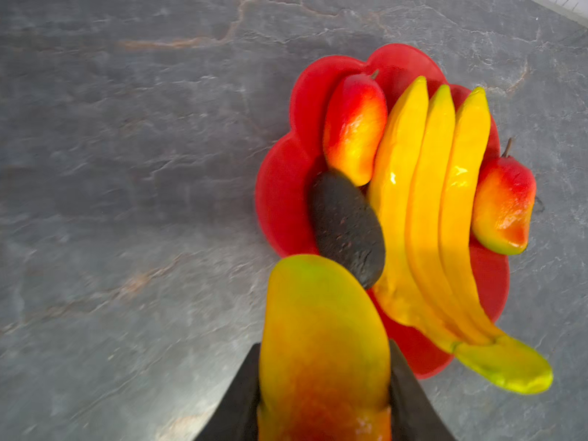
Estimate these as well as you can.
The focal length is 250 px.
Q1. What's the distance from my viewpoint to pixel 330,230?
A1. 0.18 m

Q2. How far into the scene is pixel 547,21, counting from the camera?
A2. 0.35 m

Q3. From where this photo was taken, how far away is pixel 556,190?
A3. 0.32 m

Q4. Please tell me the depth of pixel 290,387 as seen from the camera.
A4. 0.07 m

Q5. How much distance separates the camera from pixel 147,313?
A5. 0.19 m

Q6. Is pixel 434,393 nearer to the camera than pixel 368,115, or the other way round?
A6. pixel 368,115

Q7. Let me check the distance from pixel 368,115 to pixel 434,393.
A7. 0.27 m

